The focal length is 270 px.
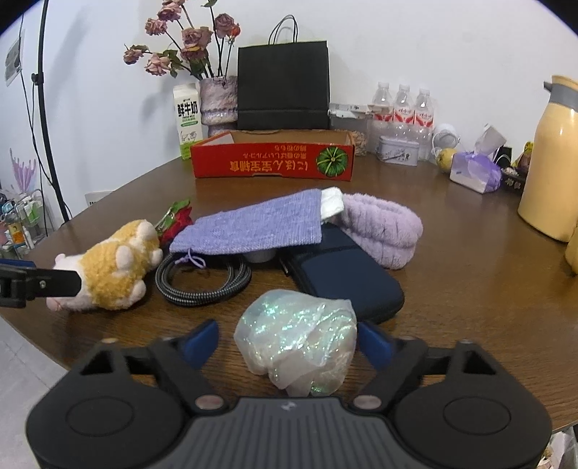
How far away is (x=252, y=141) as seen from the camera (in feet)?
2.236

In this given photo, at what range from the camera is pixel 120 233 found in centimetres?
22.1

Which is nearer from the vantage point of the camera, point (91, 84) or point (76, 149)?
point (91, 84)

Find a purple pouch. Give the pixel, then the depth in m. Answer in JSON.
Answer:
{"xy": [253, 224], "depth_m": 0.255}

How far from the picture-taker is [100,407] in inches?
1.74

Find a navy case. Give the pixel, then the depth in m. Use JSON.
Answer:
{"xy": [343, 278], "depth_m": 0.203}

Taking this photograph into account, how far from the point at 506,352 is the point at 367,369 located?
127 millimetres

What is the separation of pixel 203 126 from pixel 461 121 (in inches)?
31.98

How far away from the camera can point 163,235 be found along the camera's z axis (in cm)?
27.8

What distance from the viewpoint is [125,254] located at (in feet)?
0.629

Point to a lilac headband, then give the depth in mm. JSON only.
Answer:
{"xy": [379, 224], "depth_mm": 235}

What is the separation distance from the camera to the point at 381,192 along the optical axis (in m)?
0.441

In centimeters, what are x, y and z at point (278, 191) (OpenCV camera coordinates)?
(-1.9, -11.5, 44.0)

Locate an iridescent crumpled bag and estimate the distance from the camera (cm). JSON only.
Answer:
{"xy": [296, 339], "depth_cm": 11.1}

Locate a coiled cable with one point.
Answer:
(202, 281)

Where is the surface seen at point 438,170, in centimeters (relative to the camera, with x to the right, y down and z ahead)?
(39.7, -24.0, 60.8)

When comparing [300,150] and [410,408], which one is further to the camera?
[300,150]

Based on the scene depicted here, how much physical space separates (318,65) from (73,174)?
1328mm

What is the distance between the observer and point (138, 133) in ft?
2.849

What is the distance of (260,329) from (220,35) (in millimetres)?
737

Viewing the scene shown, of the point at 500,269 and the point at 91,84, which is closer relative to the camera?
the point at 500,269

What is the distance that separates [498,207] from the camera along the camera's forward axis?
0.419 m
